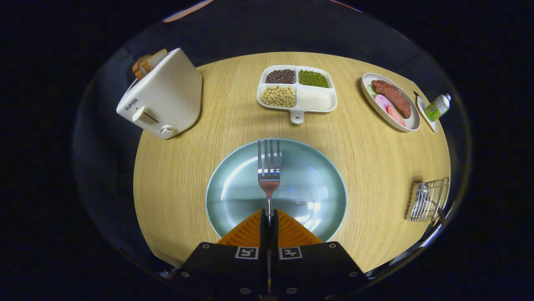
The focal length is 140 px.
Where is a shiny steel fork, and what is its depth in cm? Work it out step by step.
Position in the image: (268, 172)
Edges: (258, 182), (279, 182)
Span in the image = 279 − 258 = 21 px
Actual span ≈ 2.3 cm
Depth = focal length × actual span ÷ span in the image = 140 × 2.3 ÷ 21 = 15.3 cm
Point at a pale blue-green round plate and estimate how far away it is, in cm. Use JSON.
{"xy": [310, 193], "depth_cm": 19.8}
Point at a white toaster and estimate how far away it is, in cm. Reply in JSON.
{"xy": [165, 116], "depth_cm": 18.1}
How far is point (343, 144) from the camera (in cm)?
22.5
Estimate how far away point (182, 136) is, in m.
0.260
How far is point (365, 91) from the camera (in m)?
0.225
